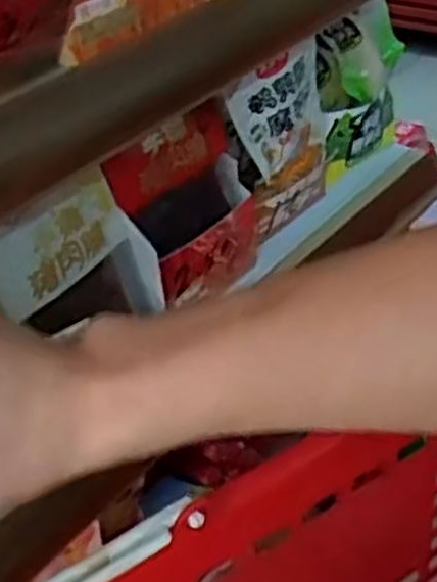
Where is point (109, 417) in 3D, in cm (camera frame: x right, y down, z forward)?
(-4.0, 4.6, 30.1)

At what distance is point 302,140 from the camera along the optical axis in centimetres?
55.9

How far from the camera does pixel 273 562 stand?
0.483m

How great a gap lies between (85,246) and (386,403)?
18.3 cm

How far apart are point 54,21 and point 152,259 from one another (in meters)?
0.176

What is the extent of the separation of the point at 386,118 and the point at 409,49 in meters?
1.624

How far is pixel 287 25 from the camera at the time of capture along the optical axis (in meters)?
0.403

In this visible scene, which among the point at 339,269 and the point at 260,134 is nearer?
the point at 339,269

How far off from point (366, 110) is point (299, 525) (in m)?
0.291

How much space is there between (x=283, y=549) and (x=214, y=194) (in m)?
0.210

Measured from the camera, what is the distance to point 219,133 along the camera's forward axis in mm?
488

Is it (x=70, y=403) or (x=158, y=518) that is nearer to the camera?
(x=70, y=403)

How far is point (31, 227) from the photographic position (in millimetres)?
394

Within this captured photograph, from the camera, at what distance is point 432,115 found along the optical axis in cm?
200.4

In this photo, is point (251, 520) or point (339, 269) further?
point (251, 520)

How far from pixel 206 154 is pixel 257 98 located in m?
0.048

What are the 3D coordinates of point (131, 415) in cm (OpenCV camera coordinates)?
(-3.2, 4.5, 30.1)

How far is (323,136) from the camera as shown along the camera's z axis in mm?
572

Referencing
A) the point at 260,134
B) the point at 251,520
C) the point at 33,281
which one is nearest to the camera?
the point at 33,281

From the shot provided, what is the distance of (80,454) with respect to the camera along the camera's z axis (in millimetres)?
302

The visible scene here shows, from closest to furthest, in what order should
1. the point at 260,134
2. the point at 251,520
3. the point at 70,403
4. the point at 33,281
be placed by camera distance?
1. the point at 70,403
2. the point at 33,281
3. the point at 251,520
4. the point at 260,134

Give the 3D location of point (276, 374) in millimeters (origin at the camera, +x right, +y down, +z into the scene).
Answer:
(21, 30, 303)

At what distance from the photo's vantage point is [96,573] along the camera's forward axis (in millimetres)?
398
